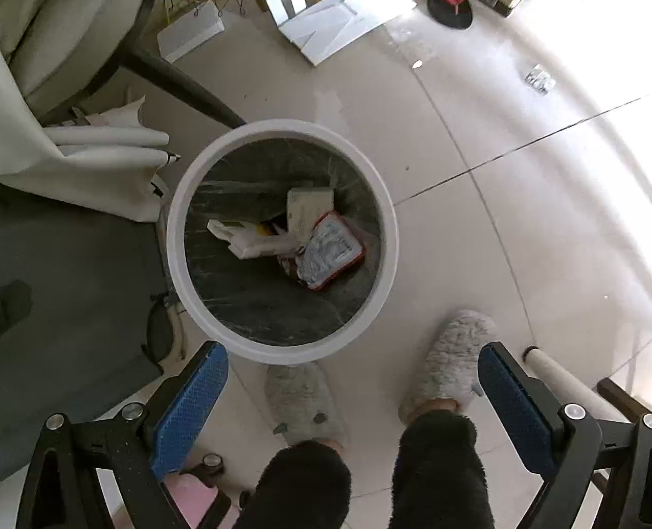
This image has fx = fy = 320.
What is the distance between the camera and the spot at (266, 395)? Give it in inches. about 22.4 inches
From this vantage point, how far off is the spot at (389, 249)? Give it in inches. about 11.1 inches
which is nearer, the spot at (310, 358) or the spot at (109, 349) the spot at (310, 358)
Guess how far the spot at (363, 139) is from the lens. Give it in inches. about 20.6 inches
